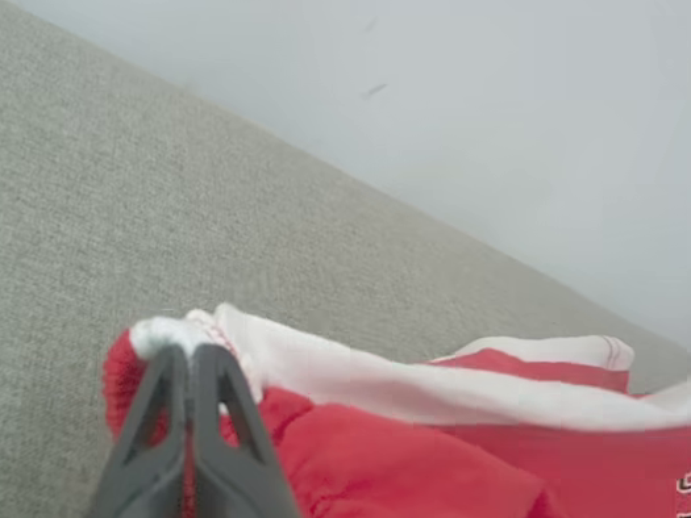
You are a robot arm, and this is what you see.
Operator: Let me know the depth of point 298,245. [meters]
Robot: Looks like 0.281 m.
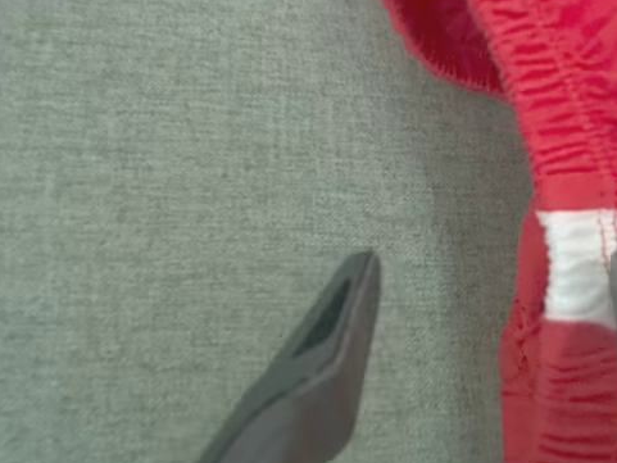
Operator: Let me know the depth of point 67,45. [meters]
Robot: Looks like 0.165 m.
